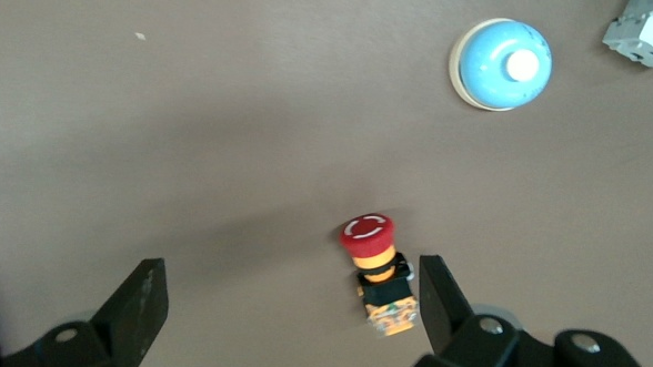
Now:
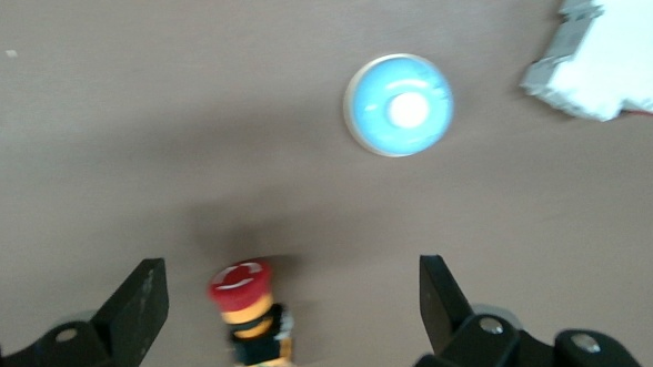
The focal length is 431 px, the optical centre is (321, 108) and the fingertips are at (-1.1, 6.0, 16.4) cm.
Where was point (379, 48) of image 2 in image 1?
[478, 15]
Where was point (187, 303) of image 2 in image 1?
[312, 257]
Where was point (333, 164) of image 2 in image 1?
[443, 123]
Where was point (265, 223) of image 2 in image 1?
[384, 180]
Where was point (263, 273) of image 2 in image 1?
[388, 224]
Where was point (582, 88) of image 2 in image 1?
out of view
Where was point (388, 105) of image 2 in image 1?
[505, 62]
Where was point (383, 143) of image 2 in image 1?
[495, 98]
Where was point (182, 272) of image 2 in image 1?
[307, 229]
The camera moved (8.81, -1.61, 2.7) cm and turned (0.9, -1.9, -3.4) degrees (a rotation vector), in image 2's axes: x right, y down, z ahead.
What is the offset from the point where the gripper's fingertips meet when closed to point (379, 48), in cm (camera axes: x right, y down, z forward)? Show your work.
Match in image 1: (478, 15)
Lens distortion: small
Corrected for the turn = (478, 15) rotated by (-0.9, 1.9, 3.4) degrees = (499, 31)
Shift in x = 499 - 379 = 120 px
Pixels from centre = 499 - 321 = 178 px
Depth = (focal length * move right - pixels from centre * move ahead) / shift = (431 * 8.81 - 178 * 2.7) / 120 = (3797.11 - 480.6) / 120 = 3316.51 / 120 = 27.6 cm
Right of the camera = (x - centre x) * depth / focal length = (379 - 321) * 27.6 / 431 = 3.7 cm
Down from the camera = (y - centre y) * depth / focal length = (48 - 108) * 27.6 / 431 = -3.8 cm
From the fingertips = (right, down, depth) - fingertips = (3.7, -3.8, 27.6) - (-1.1, 6.0, 16.4) = (4.8, -9.8, 11.2) cm
Would closing now pinch that exact spot? no
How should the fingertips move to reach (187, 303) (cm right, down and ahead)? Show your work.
Match in image 1: (312, 257)
Lens distortion: small
Corrected for the turn = (312, 257) rotated by (-0.9, 1.9, 3.4) degrees = (317, 264)
Shift in x = 317 - 187 = 130 px
Pixels from centre = 317 - 321 = -4 px
Depth = (focal length * move right - pixels from centre * move ahead) / shift = (431 * 8.81 - (-4) * 2.7) / 130 = (3797.11 - (-10.8)) / 130 = 3807.91 / 130 = 29.3 cm
Right of the camera: about -9.2 cm
Down from the camera: about 13.4 cm
From the fingertips = (right, down, depth) - fingertips = (-9.2, 13.4, 29.3) - (-1.1, 6.0, 16.4) = (-8.1, 7.4, 12.9) cm
Would closing now pinch that exact spot? no
